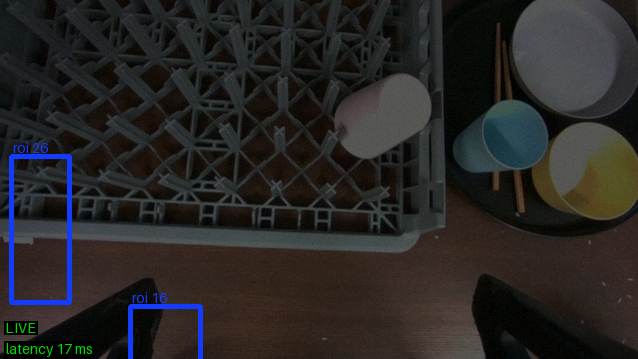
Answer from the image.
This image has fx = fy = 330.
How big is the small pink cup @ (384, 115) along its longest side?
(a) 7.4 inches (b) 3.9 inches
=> (b) 3.9 inches
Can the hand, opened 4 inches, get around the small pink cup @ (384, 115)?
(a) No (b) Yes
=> (b) Yes
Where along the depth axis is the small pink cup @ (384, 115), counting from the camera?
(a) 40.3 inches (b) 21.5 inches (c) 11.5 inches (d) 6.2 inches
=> (c) 11.5 inches
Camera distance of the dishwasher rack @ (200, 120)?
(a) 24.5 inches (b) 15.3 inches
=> (b) 15.3 inches
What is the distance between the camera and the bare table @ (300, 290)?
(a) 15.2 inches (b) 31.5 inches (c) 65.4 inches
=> (a) 15.2 inches
